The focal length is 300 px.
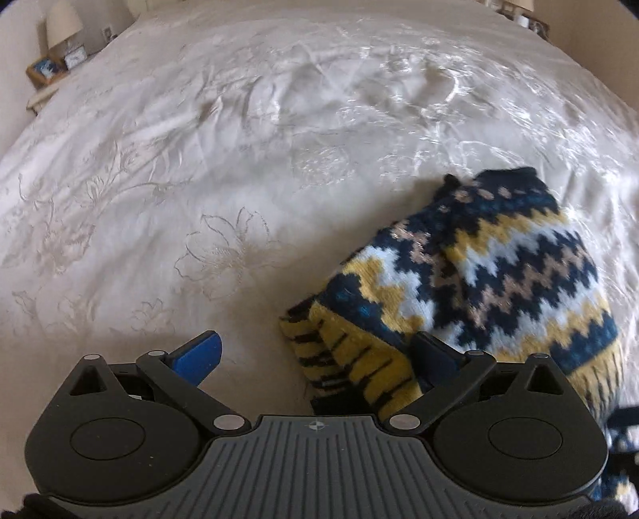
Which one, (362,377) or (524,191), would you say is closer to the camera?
(362,377)

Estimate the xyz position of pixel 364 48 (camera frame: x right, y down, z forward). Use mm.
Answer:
(80, -362, 396)

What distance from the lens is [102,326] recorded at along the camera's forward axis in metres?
0.152

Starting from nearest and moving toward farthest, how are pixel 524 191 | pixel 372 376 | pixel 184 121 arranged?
pixel 372 376 → pixel 524 191 → pixel 184 121

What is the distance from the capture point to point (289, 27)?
47.8cm

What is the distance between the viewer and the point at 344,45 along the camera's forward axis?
1.321 feet

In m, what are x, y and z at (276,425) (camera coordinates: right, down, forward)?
(-0.009, 0.036, 0.060)

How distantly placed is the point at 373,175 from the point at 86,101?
1.679 feet

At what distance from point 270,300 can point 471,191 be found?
0.484ft

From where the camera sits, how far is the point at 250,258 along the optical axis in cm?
18.0

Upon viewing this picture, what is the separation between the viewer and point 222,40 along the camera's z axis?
17.56 inches

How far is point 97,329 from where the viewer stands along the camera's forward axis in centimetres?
15.1

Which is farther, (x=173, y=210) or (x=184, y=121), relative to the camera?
(x=184, y=121)

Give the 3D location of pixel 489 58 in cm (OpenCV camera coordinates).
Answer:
(37.9, -45.2, 44.6)

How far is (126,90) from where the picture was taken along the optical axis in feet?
1.130

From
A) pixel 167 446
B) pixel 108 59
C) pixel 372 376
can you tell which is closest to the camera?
pixel 167 446

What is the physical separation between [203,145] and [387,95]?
8.49 inches

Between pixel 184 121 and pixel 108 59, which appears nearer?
pixel 184 121

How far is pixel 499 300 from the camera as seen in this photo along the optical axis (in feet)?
0.444

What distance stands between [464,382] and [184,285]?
0.518 feet

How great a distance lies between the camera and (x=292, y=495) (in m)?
0.040

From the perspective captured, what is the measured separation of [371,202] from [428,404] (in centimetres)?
15.7

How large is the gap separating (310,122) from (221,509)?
28.6 cm
